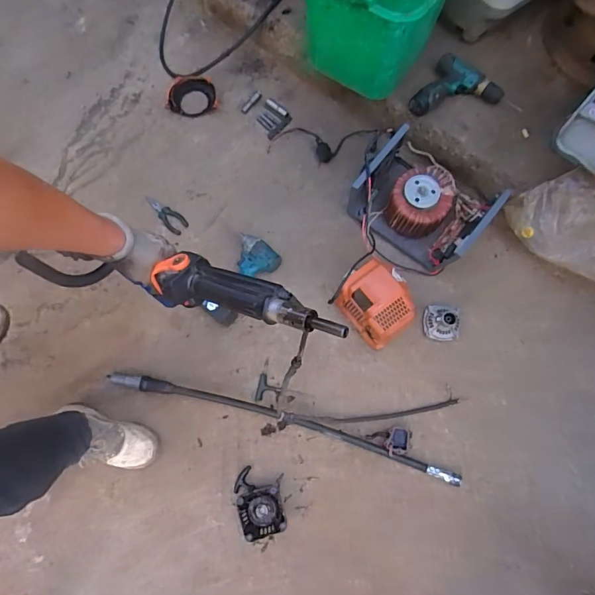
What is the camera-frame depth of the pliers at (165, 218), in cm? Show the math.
Edge pixels: (146, 198), (181, 233)
Real size across the line of sight ~ 14.5 cm
Size in the image = sqrt((181 - 146)**2 + (233 - 198)**2) = 49 px
Focal length ~ 410 px
Depth = focal length * real size / size in the image = 410 * 14.5 / 49 = 121.3 cm
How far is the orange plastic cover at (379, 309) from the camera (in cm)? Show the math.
Edge pixels: (352, 271), (400, 331)
Real size across the line of sight ~ 19.6 cm
Size in the image = sqrt((400 - 352)**2 + (331 - 271)**2) = 77 px
Depth = focal length * real size / size in the image = 410 * 19.6 / 77 = 104.4 cm
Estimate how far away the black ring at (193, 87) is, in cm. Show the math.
Edge pixels: (167, 98), (216, 97)
Real size across the line of sight ~ 15.0 cm
Size in the image = sqrt((216 - 167)**2 + (98 - 97)**2) = 49 px
Depth = focal length * real size / size in the image = 410 * 15.0 / 49 = 125.5 cm
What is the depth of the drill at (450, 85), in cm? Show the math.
Edge pixels: (410, 98), (502, 97)
Real size across the line of sight ~ 23.7 cm
Size in the image = sqrt((502 - 410)**2 + (98 - 97)**2) = 92 px
Depth = focal length * real size / size in the image = 410 * 23.7 / 92 = 105.6 cm
